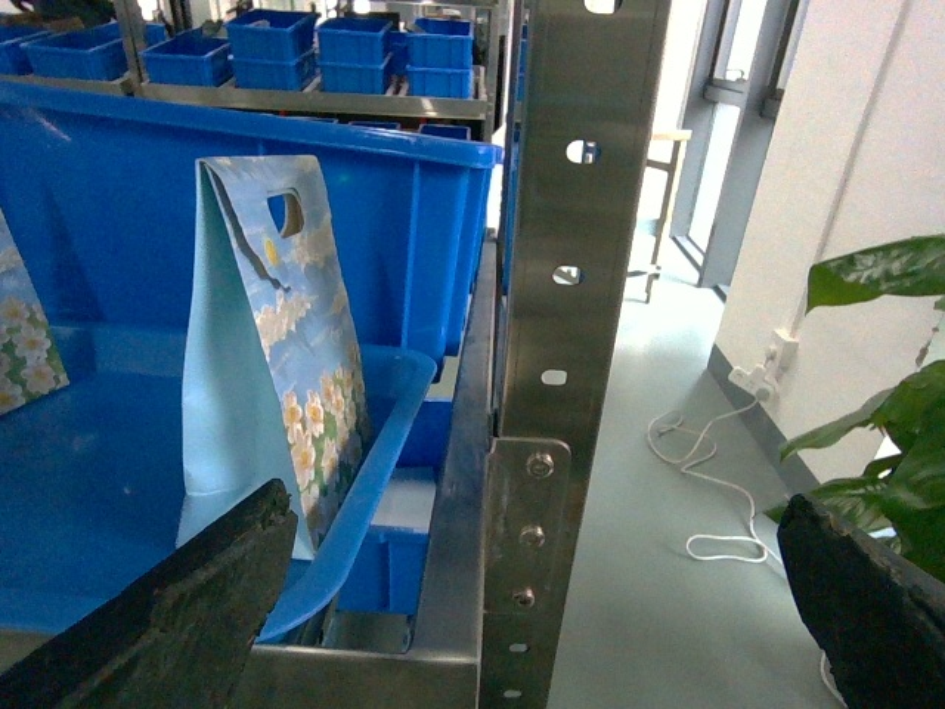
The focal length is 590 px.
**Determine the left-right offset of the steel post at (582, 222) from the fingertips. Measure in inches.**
1.0 inches to the right to line up with the steel post at (582, 222).

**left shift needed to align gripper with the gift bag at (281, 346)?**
Yes

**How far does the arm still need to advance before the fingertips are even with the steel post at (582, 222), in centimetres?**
Approximately 15.6 centimetres.

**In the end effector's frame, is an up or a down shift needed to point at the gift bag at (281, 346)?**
To aim directly at the gift bag at (281, 346), the end effector must shift, in its own frame, down.

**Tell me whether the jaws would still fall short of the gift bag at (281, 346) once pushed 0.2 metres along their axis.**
No

